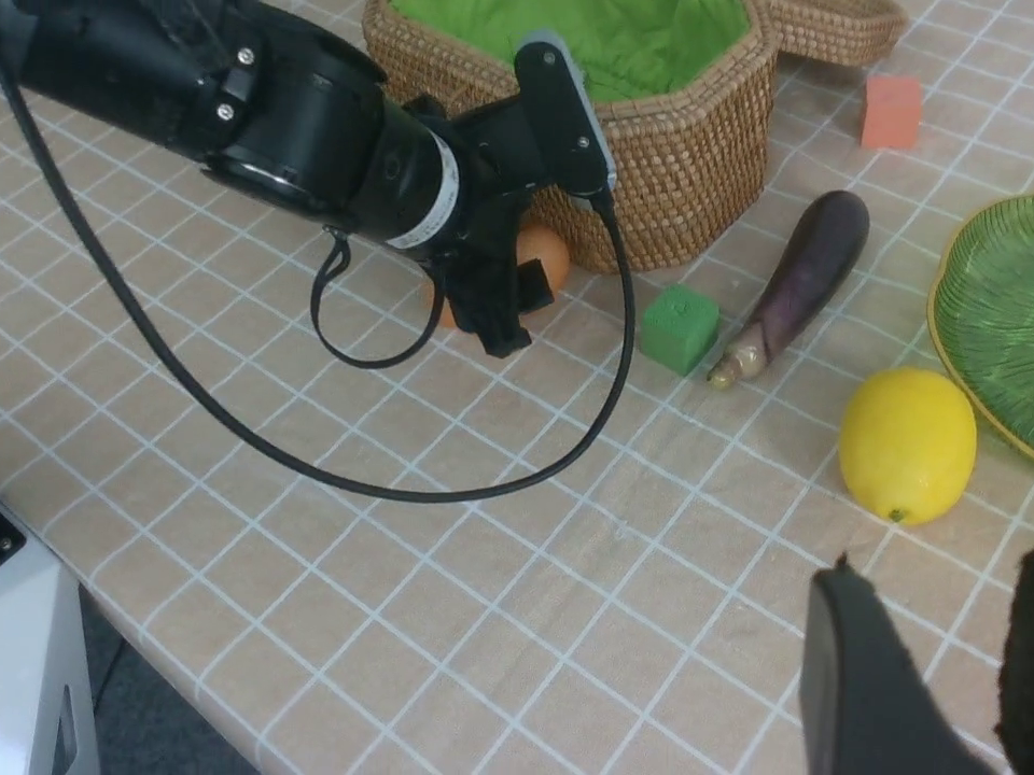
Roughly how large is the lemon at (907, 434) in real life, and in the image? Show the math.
Real size ≈ 8.0 cm
Opposite edges: (907, 367), (907, 524)
Size in pixels = 524 - 367 = 157 px
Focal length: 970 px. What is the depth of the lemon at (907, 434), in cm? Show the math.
Distance from the camera = focal length × real size / size in pixels = 970 × 8.0 / 157 = 49.4 cm
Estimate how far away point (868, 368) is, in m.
0.585
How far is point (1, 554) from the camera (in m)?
0.568
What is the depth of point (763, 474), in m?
0.547
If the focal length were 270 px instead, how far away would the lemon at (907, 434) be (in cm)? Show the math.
Distance from the camera = focal length × real size / size in pixels = 270 × 8.0 / 157 = 13.8 cm
